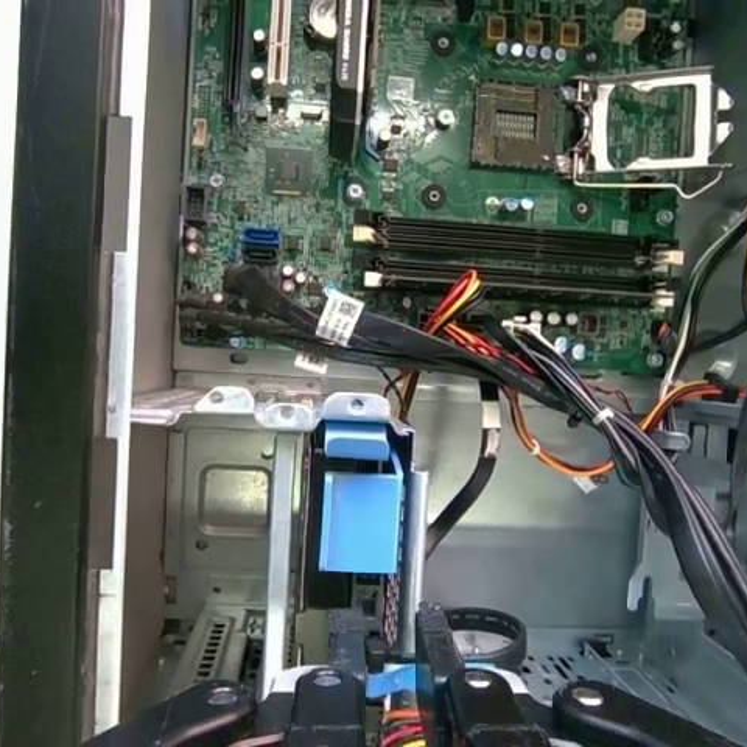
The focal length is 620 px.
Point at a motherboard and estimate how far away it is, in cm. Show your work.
Pixel: (378, 147)
Opposite edges: (185, 165), (645, 186)
Size in the image = √((645 - 185)² + (186 - 165)²) = 460 px
Real size ≈ 22.4 cm
Depth = focal length × real size / size in the image = 620 × 22.4 / 460 = 30.2 cm
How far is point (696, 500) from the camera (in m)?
0.235
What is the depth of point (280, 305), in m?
0.241
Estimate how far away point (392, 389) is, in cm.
26.1
